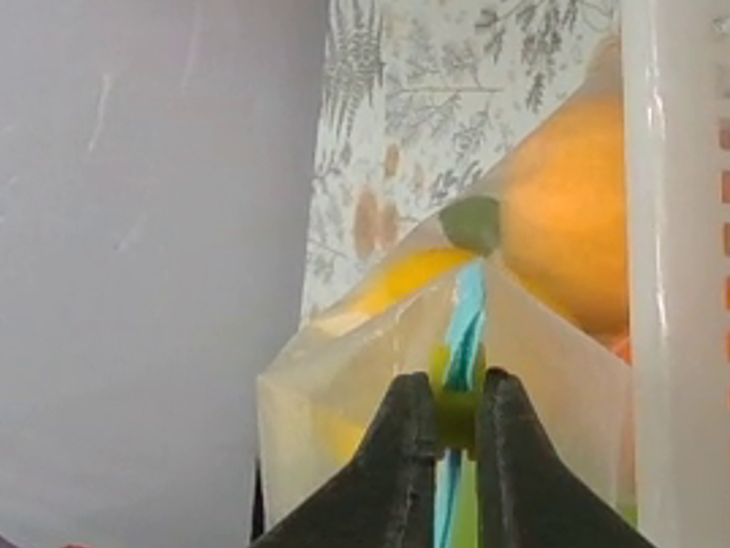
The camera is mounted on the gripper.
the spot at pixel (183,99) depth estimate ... 77 cm
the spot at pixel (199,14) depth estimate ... 75 cm
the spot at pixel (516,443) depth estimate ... 11 cm
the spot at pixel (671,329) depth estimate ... 20 cm
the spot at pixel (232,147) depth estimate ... 79 cm
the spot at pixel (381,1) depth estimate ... 65 cm
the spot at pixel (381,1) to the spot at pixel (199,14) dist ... 16 cm
